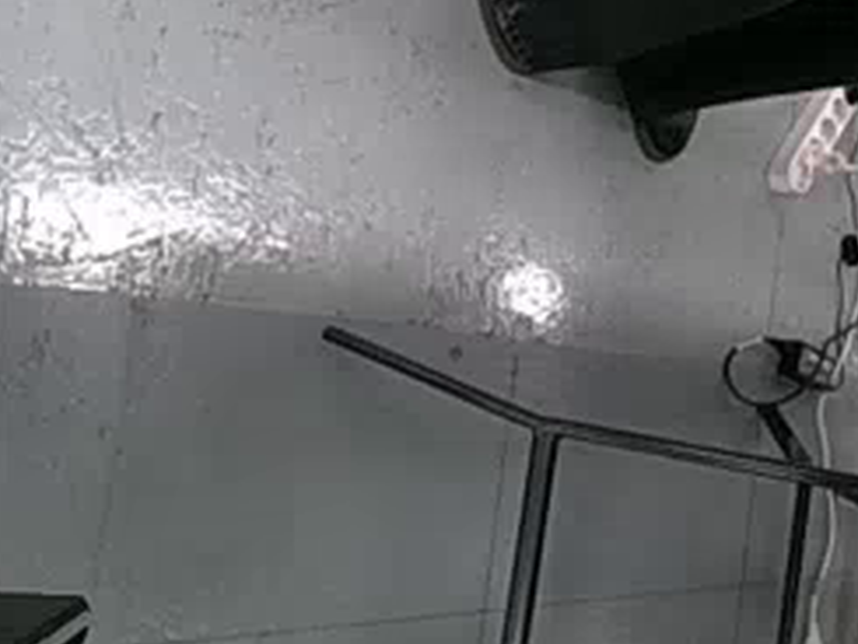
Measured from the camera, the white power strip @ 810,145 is 103.9 centimeters away.
